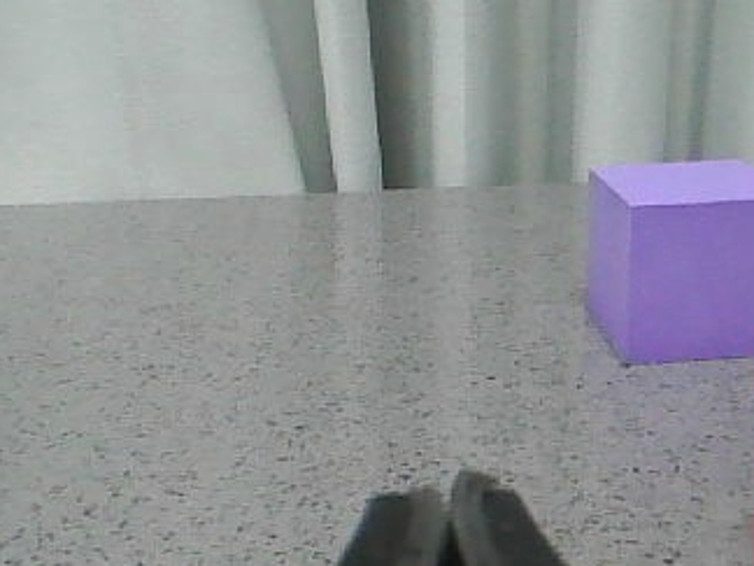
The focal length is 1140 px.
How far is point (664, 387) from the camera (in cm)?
39.2
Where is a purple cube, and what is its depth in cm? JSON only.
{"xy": [690, 238], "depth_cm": 39.7}
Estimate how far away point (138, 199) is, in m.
0.650
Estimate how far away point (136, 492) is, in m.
0.333
